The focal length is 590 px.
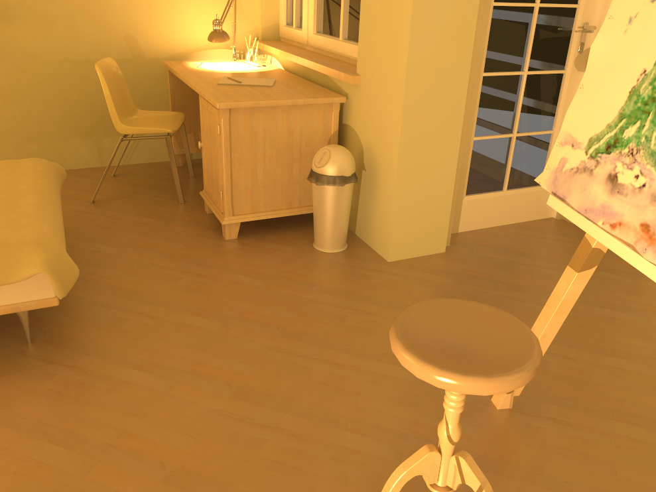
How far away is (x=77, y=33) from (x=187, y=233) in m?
1.63

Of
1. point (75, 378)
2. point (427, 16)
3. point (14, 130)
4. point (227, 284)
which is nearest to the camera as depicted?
point (75, 378)

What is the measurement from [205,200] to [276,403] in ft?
5.43

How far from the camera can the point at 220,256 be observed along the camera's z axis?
2914 mm

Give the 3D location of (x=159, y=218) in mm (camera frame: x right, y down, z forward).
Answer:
(-950, -155, 3316)

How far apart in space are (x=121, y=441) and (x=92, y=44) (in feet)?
9.53

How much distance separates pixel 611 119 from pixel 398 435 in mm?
1097

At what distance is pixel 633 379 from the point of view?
214 cm

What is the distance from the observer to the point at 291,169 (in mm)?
3107

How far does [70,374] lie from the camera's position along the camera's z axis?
6.68 feet

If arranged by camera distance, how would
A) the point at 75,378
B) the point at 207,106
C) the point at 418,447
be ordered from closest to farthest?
the point at 418,447 < the point at 75,378 < the point at 207,106

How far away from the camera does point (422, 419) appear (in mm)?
1902

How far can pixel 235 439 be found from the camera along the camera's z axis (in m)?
1.79

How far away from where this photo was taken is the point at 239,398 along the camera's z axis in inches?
77.0

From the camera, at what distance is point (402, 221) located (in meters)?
2.86

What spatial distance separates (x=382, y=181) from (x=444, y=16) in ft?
2.60

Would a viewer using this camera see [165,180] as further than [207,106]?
Yes

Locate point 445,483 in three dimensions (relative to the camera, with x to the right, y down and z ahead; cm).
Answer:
(31, 62, 154)

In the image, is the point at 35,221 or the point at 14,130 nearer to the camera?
the point at 35,221

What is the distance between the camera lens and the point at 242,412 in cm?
190

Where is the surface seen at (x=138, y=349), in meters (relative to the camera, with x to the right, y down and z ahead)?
(-0.70, 0.38, 2.19)

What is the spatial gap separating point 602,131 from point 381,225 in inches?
57.9

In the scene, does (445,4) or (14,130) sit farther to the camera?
(14,130)
